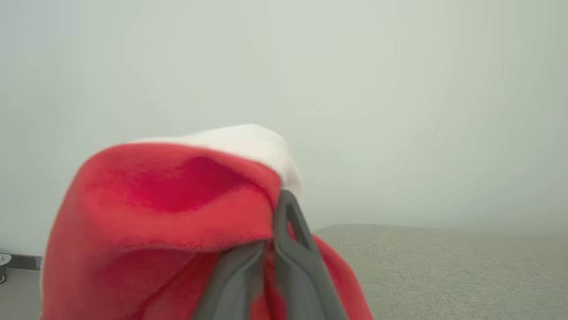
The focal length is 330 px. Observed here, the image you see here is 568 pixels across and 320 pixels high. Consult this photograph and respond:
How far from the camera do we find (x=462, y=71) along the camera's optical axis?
66.7cm

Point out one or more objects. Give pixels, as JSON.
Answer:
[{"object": "red clothing", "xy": [158, 232]}]

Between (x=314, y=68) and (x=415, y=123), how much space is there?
0.235 m

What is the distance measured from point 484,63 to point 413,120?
155 mm

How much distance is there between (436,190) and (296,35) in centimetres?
44.9

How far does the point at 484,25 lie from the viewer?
2.090 feet

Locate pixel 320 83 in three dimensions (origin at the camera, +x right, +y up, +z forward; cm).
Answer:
(7.0, 15.0, 67.9)

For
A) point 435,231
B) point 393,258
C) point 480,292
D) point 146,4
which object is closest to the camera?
point 480,292

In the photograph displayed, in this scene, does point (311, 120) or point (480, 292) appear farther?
point (311, 120)

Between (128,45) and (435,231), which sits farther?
(128,45)

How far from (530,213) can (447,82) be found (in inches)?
14.76

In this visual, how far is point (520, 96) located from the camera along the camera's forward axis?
2.232 feet

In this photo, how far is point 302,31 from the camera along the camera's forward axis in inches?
25.43

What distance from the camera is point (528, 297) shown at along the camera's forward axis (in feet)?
1.261

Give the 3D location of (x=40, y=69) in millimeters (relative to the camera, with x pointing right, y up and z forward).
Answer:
(-521, 197, 672)

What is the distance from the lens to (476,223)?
786mm

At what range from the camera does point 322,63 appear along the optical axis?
66.6 centimetres

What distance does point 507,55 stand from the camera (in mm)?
655
